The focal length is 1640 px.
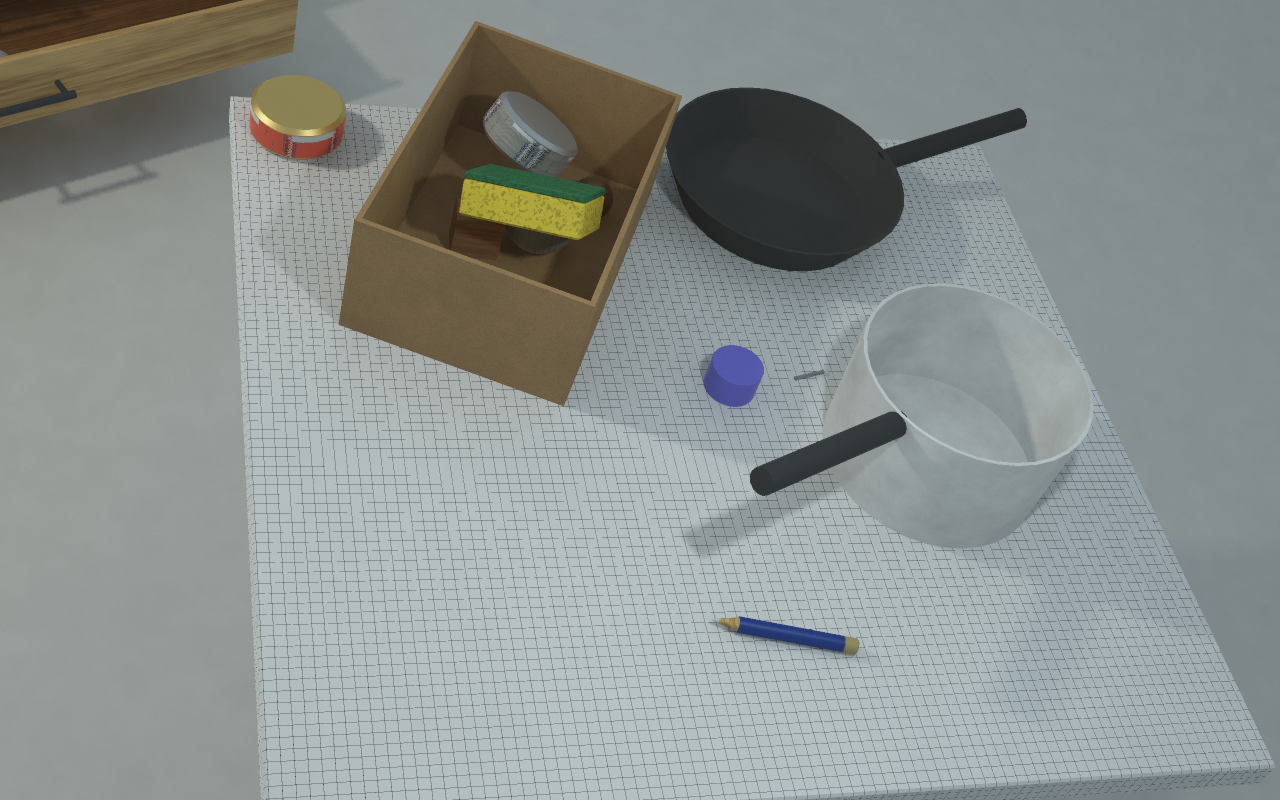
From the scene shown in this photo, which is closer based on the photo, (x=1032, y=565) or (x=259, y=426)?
(x=259, y=426)

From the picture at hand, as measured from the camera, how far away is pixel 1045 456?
141.7cm

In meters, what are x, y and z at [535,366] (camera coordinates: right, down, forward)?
(-0.086, -0.027, 1.342)

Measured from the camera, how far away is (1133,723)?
1290mm

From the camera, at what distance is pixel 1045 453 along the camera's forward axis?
1419mm

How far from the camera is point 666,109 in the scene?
4.910ft

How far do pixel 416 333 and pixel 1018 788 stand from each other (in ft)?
1.954

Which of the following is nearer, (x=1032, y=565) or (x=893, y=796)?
(x=893, y=796)

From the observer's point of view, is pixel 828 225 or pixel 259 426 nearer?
pixel 259 426

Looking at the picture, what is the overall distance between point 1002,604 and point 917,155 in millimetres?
513

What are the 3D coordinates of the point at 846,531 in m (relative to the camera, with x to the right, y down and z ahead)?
(0.170, 0.108, 1.350)

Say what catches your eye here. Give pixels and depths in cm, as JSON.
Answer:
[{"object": "pot", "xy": [959, 397], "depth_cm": 148.3}]

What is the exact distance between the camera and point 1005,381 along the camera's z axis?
4.779 ft

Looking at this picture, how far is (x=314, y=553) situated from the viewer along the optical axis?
1.212 metres

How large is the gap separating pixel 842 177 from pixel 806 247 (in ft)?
0.409

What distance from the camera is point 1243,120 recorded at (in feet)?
10.350

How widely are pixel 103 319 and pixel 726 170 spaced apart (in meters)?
0.964

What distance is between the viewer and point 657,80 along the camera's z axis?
2790 millimetres
